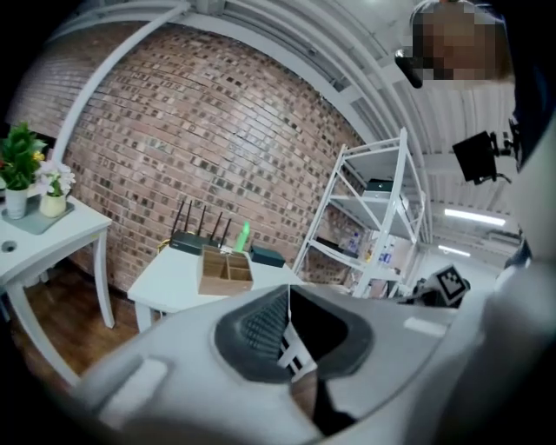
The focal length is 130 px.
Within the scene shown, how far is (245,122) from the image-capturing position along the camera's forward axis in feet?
2.473

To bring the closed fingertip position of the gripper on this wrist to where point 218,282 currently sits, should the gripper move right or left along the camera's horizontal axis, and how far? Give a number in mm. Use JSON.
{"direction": "left", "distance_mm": 211}

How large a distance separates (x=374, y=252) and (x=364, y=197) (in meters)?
0.394

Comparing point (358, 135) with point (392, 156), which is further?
point (358, 135)

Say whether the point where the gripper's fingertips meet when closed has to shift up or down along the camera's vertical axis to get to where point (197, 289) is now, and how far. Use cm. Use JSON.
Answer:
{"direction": "down", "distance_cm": 17.5}

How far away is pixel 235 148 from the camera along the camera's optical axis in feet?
2.526

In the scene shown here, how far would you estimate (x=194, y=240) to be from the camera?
611mm

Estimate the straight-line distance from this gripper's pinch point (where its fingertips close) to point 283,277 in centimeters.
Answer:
72.4

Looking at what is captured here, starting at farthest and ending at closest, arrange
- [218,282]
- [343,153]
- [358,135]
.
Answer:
[358,135] > [343,153] > [218,282]

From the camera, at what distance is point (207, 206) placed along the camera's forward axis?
2.522ft

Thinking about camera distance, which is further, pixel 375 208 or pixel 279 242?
pixel 279 242

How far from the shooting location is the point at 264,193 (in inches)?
36.01

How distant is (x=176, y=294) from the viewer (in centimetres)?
29.7

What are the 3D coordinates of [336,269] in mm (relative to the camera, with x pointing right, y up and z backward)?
(653, -576, -1429)

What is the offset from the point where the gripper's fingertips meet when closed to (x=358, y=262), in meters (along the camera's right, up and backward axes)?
(0.452, -0.191, -0.588)

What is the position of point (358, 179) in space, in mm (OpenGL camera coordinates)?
(835, 455, -1266)

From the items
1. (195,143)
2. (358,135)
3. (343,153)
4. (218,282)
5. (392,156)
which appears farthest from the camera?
(358,135)

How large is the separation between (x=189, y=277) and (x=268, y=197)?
2.292ft

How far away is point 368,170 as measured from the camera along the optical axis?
3.518 feet

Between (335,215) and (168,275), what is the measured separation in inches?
51.77

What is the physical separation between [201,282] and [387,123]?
81.75 inches

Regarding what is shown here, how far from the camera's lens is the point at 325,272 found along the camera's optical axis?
4.406 feet

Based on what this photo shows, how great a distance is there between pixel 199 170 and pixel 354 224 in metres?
1.580

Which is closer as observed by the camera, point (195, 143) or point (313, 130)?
point (195, 143)

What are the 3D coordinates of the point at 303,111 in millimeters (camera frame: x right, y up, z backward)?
(186, 919, -899)

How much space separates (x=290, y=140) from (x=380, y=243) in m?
0.928

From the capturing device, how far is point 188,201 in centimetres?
71.4
